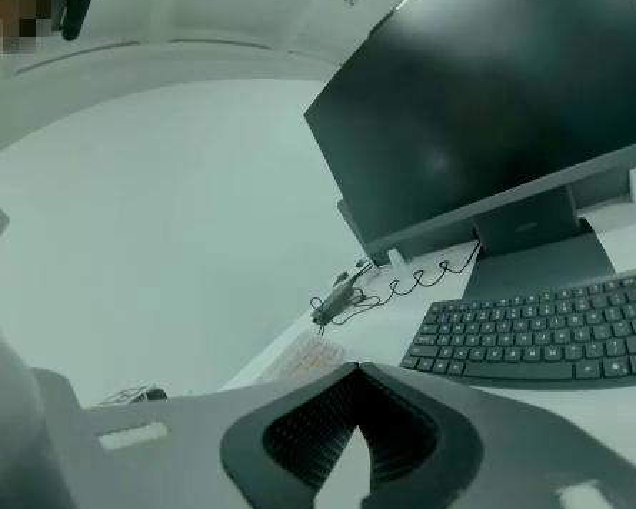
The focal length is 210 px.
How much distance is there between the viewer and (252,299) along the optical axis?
1.20 m

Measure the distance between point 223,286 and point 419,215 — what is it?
1106 millimetres

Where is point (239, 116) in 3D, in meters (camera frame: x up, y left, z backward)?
(1.019, 0.621, -1.482)

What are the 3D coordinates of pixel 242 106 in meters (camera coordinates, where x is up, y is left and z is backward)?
(1.136, 0.629, -1.518)

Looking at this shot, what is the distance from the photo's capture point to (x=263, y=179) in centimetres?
143.5

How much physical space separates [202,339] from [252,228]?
26.45 inches

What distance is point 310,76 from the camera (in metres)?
2.04

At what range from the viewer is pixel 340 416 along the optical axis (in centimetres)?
8.7

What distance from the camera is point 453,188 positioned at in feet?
0.78

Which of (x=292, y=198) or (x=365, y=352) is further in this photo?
(x=292, y=198)

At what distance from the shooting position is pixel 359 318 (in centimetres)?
44.1

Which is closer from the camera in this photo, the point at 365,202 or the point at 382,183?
the point at 382,183

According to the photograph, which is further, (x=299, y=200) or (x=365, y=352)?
(x=299, y=200)

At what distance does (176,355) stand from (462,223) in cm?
128.4

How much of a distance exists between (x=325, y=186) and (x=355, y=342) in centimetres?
145.8

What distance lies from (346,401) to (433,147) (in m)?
0.29

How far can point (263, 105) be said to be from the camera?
1.61 meters

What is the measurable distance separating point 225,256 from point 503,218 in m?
1.24

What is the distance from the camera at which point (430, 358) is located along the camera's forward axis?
0.21 metres

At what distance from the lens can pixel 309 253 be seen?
1.43 meters

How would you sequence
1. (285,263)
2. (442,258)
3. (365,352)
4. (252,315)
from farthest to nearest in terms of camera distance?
(285,263) → (252,315) → (442,258) → (365,352)

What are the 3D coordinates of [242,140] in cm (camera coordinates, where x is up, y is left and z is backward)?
(78.8, 55.2, -143.9)

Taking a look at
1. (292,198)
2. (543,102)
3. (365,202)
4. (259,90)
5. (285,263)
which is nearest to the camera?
(543,102)
